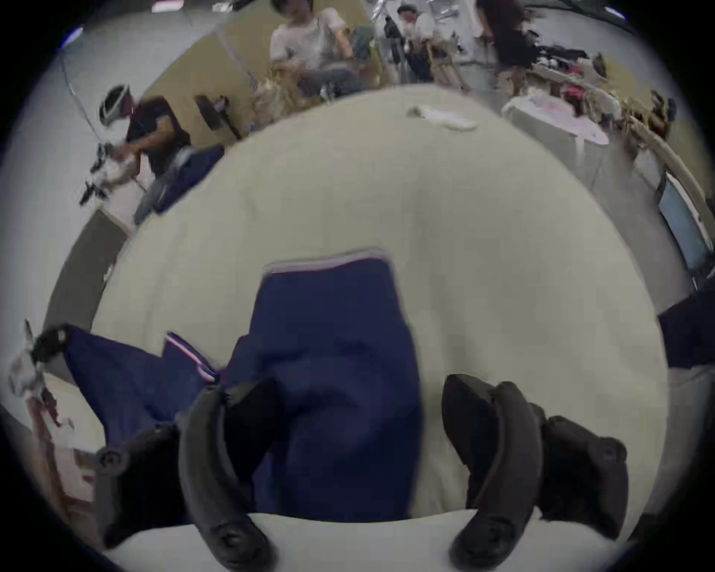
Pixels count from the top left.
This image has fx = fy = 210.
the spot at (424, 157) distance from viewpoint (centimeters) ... 18.5
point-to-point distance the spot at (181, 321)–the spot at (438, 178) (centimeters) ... 28.1
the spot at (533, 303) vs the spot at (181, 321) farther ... spot at (181, 321)
